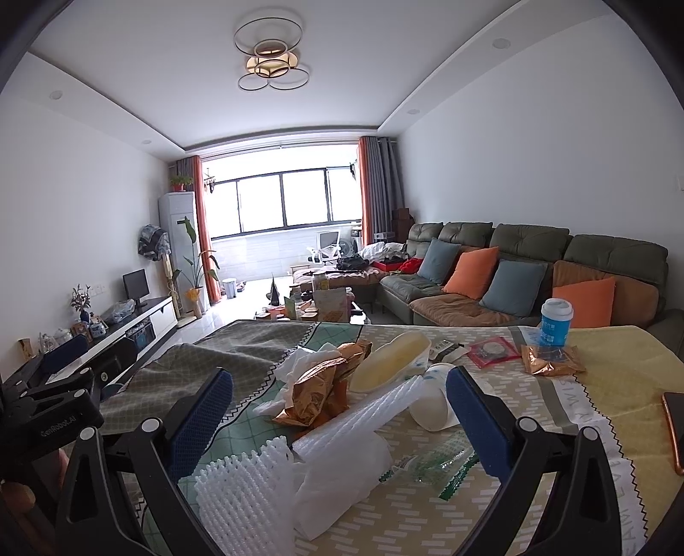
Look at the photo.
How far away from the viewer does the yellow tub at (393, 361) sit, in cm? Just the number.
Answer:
24.8
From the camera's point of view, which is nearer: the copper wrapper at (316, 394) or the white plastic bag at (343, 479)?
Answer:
white plastic bag
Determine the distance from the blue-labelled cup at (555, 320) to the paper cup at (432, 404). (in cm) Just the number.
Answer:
25.4
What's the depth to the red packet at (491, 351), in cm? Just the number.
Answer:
34.4
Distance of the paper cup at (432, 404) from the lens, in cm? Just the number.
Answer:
23.4
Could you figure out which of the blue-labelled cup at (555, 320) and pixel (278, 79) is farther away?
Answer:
pixel (278, 79)
